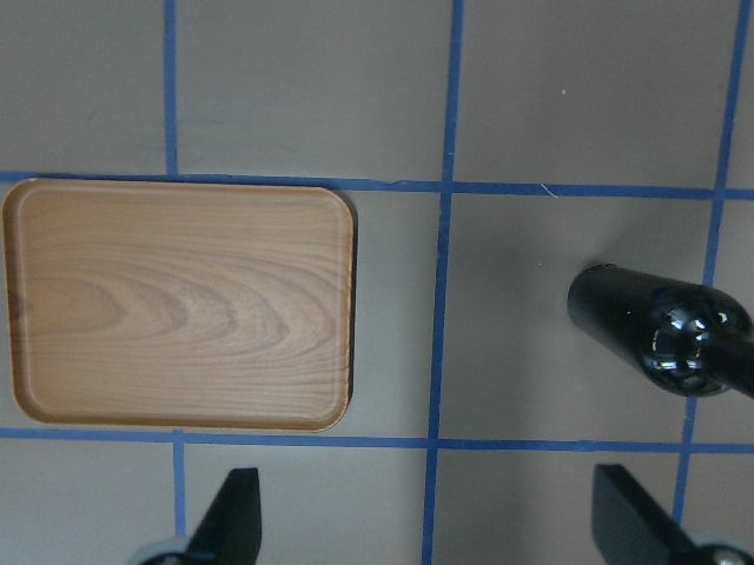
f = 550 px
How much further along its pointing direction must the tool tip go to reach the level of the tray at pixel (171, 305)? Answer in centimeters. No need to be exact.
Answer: 34 centimeters
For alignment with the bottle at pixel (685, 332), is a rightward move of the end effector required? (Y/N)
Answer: Y
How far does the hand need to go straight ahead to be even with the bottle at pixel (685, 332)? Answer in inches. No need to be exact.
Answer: 7 inches
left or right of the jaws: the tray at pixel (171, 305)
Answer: left
